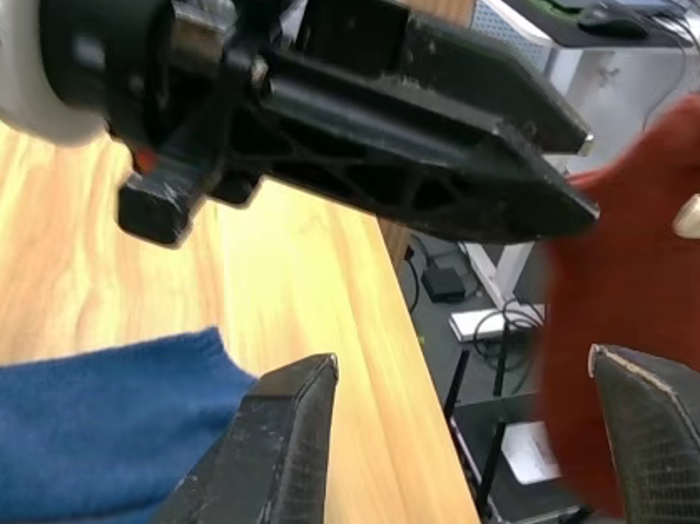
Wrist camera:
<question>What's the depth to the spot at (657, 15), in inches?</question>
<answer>40.6 inches</answer>
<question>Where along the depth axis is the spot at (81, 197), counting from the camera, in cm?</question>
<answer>45.3 centimeters</answer>
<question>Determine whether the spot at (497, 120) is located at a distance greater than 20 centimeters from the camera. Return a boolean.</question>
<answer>false</answer>
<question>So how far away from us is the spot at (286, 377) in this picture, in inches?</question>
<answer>3.5 inches</answer>
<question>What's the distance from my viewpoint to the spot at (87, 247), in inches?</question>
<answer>16.3 inches</answer>
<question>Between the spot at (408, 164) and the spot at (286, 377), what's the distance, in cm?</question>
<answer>5.5 centimeters</answer>
